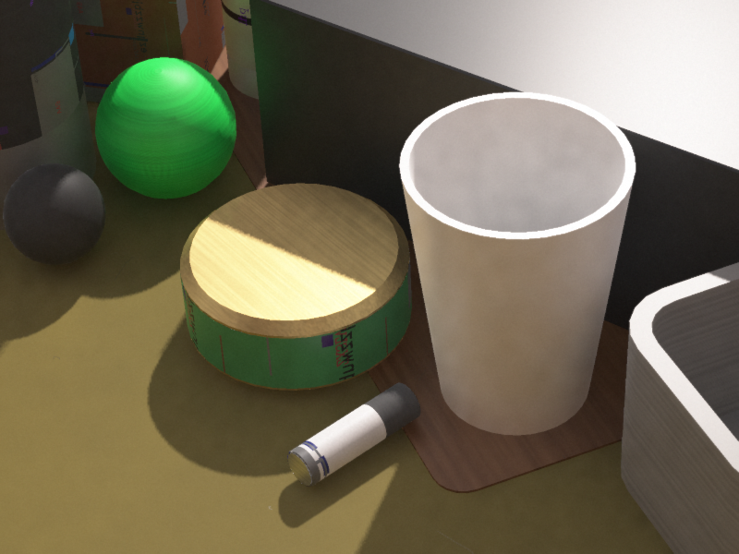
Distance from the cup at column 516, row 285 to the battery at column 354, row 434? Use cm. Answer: 8.7 cm.
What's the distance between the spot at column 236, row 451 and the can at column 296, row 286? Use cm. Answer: 6.3 cm.
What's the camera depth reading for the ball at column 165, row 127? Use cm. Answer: 77.8 cm.
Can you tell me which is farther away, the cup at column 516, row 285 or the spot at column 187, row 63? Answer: The spot at column 187, row 63.
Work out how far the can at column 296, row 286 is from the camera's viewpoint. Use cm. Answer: 72.0 cm.
